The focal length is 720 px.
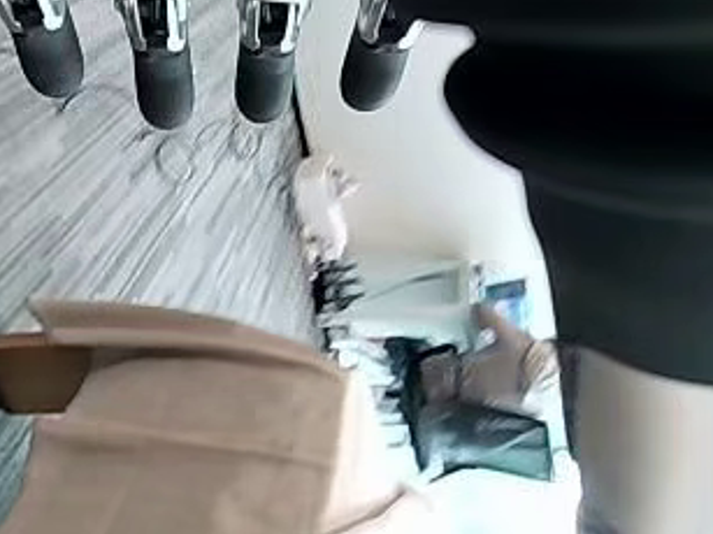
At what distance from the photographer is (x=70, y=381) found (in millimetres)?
922

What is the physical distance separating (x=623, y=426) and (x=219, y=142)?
1883 mm

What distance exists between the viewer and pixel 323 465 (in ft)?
2.109

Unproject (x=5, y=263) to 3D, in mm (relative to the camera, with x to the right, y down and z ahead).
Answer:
(-522, -5, 1027)

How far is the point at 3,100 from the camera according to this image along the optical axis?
1044mm

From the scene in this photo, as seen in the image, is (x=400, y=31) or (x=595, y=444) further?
(x=400, y=31)

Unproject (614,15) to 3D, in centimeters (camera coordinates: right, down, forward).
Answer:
(2.2, -2.2, 6.7)

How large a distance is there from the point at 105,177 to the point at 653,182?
135.6 centimetres

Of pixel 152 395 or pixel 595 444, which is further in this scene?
pixel 152 395

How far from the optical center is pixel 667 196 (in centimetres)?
7.8

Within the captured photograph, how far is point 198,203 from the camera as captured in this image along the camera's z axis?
1755 mm

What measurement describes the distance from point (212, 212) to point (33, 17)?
1.732 m

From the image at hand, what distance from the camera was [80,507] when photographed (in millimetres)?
642

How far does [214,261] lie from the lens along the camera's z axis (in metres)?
1.833

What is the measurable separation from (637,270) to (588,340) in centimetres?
1.9

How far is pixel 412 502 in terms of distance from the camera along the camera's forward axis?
2.314ft

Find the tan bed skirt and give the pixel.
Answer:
[156, 525]

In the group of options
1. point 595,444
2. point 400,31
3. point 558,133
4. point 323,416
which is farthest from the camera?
point 323,416
